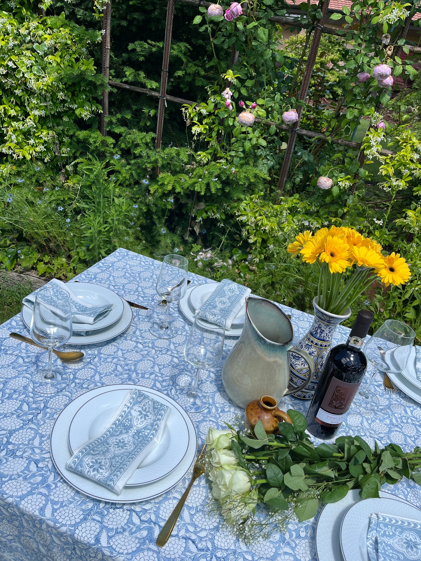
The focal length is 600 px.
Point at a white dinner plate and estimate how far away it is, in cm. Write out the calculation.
Pixel: (128, 490)
Opposite edges: (50, 441), (191, 464)
Size in pixels = sqrt((191 - 50)^2 + (464 - 441)^2) = 143 px
Physical size: about 25.8 cm
Distance = focal length * physical size / size in pixels = 600 * 25.8 / 143 = 108.3 cm
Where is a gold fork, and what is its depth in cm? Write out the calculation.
Pixel: (181, 501)
Opposite edges: (160, 546), (207, 445)
Size in pixels = sqrt((207 - 160)^2 + (546 - 445)^2) = 111 px
Physical size: about 19.0 cm
Distance = focal length * physical size / size in pixels = 600 * 19.0 / 111 = 102.7 cm
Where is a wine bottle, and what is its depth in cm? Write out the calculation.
Pixel: (339, 380)
Opposite edges: (318, 437), (367, 311)
Size in pixels = sqrt((367 - 318)^2 + (437 - 311)^2) = 135 px
Physical size: about 26.7 cm
Distance = focal length * physical size / size in pixels = 600 * 26.7 / 135 = 118.7 cm
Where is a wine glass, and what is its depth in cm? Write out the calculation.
Pixel: (50, 336)
Opposite edges: (47, 284), (48, 394)
Size in pixels = sqrt((48 - 47)^2 + (394 - 284)^2) = 110 px
Physical size: about 22.9 cm
Distance = focal length * physical size / size in pixels = 600 * 22.9 / 110 = 124.9 cm
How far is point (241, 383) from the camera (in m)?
1.24
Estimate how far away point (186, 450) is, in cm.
112.3
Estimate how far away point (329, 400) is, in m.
1.19
